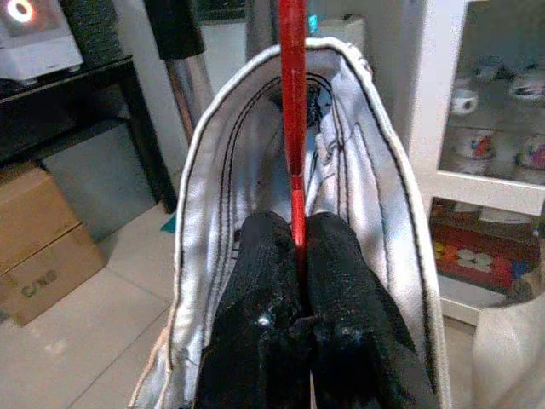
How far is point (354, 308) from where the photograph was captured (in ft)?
0.201

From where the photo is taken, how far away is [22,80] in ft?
3.141

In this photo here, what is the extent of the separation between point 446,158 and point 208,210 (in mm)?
695

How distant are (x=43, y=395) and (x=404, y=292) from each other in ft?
3.662

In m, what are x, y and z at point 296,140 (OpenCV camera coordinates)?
(0.005, -0.014, 0.078)

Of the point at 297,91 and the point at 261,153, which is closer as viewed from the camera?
the point at 297,91

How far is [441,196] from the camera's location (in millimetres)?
727

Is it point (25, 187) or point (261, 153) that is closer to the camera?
point (261, 153)

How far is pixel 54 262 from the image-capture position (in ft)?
3.588

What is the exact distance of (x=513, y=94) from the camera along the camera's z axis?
25.26 inches

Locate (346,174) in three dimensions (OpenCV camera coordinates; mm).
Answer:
(24, -8, 111)

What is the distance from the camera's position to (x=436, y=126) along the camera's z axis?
0.649 meters

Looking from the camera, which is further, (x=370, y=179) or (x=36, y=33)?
(x=36, y=33)

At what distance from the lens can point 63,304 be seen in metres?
1.114

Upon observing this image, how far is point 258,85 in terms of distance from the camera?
10.5 cm

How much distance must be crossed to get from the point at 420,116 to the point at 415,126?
22 millimetres

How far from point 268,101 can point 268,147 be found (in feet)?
0.067

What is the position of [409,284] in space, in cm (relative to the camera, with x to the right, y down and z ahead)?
(3.6, 2.2, 9.0)

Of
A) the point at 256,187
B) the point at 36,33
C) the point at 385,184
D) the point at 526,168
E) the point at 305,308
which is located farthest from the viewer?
the point at 36,33

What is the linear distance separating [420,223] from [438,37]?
0.596 meters

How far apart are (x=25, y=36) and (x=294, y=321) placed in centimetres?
119.2

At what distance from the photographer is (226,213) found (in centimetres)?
12.7

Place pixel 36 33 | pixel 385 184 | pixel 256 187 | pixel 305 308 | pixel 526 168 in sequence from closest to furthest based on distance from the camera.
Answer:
pixel 305 308 → pixel 385 184 → pixel 256 187 → pixel 526 168 → pixel 36 33
